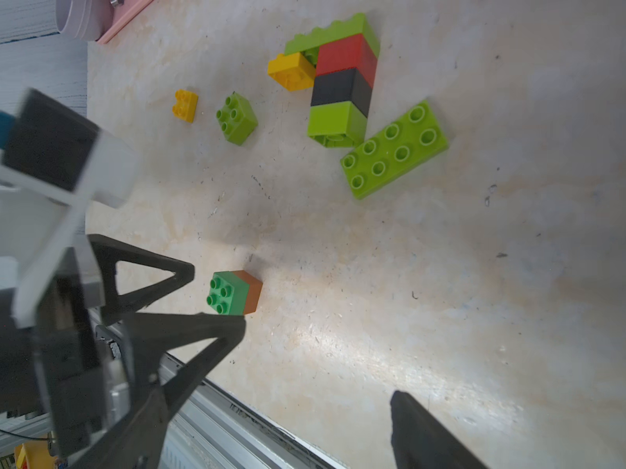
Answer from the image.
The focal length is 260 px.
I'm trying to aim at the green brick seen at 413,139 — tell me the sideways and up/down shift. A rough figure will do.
Right by 8 cm, then up by 7 cm
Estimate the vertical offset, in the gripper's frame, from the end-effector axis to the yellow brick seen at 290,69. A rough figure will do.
Up by 11 cm
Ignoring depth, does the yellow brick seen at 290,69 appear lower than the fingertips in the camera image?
No
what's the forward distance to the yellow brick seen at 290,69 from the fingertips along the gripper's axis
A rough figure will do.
18 cm
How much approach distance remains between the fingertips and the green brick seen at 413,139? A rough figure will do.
12 cm
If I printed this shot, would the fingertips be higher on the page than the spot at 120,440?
Yes
